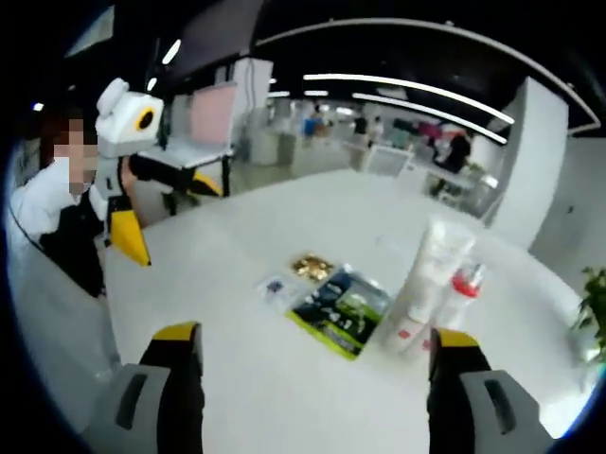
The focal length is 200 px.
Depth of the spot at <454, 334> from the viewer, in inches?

about 3.0 in

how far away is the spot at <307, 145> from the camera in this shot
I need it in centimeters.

about 264.5 cm

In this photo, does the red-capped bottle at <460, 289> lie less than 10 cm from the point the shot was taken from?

no

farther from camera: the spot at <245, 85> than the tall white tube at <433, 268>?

yes

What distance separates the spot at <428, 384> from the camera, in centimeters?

about 18.5 cm

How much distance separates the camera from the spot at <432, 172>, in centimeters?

about 199.0 cm

